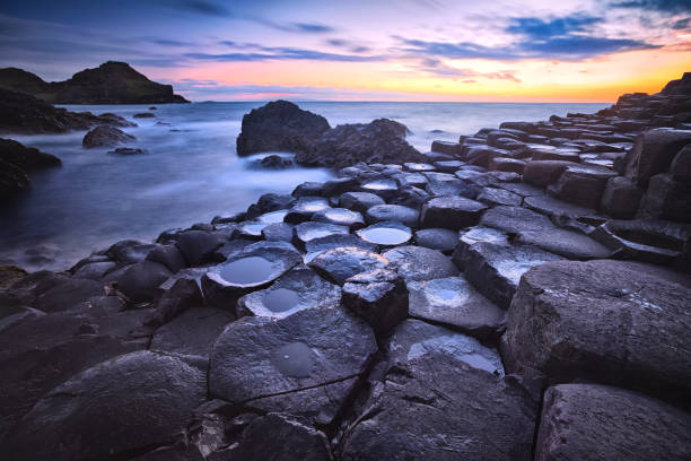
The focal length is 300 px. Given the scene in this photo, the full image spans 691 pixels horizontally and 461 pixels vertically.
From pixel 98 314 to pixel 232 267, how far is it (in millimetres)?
1373

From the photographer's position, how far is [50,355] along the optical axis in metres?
2.09

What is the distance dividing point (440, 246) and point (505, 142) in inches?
216

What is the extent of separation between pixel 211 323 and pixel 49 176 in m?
13.5

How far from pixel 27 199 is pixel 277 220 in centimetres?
911

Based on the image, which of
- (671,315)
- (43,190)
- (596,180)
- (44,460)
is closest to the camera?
(44,460)

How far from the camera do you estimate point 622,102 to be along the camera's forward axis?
15484 millimetres

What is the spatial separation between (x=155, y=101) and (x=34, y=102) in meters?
70.4

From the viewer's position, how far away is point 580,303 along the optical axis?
5.74 feet

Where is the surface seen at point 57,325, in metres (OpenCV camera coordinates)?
(-2.49, 0.82, 2.62)

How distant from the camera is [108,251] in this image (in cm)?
529

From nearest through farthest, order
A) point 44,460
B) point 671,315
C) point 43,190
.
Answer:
point 44,460 → point 671,315 → point 43,190

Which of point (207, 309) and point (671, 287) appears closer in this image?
point (671, 287)

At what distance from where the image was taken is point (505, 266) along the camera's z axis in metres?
2.71

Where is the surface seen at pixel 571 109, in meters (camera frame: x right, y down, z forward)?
(54.62, -29.29, 73.19)

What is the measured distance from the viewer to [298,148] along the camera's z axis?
14.1 m

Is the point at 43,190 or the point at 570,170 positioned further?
the point at 43,190

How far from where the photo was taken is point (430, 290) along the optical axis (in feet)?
9.13

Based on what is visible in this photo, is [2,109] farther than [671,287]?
Yes

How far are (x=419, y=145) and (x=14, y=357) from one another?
17.0m

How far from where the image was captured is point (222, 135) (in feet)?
72.7

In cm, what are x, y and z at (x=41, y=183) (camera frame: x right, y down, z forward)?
(-1056, -163, 1052)

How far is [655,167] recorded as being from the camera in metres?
3.19
